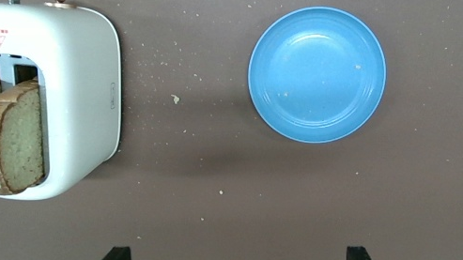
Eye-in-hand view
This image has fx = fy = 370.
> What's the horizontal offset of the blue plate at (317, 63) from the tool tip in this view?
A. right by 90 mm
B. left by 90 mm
A
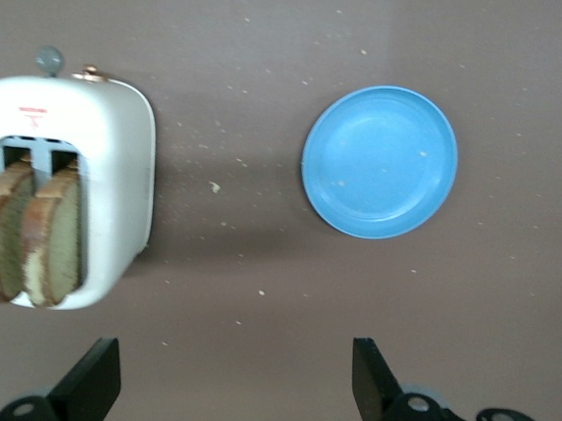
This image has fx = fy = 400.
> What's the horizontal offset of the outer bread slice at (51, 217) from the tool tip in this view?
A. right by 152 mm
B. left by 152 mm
B
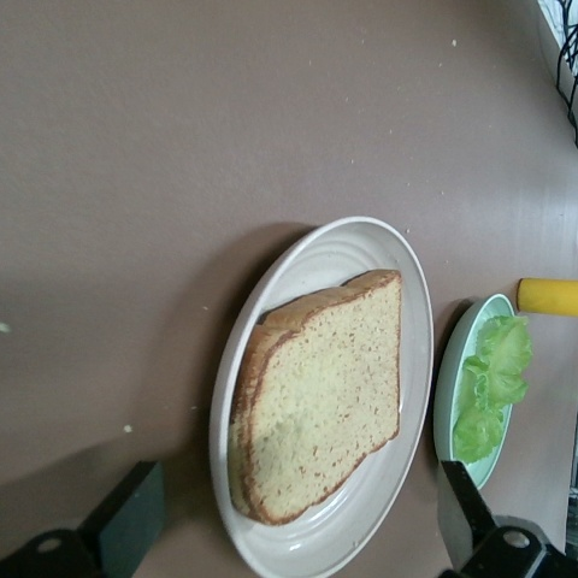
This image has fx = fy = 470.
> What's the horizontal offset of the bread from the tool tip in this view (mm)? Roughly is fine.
Right by 2 mm.
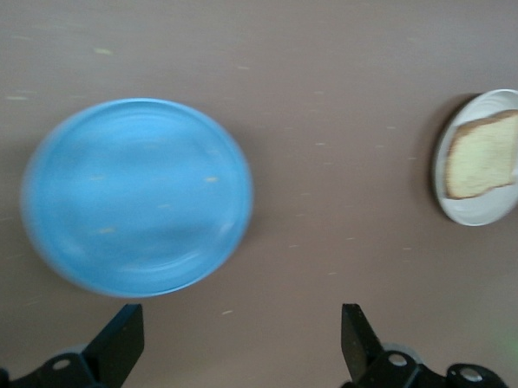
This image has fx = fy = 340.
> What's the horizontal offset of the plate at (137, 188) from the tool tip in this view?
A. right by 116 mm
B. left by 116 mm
B
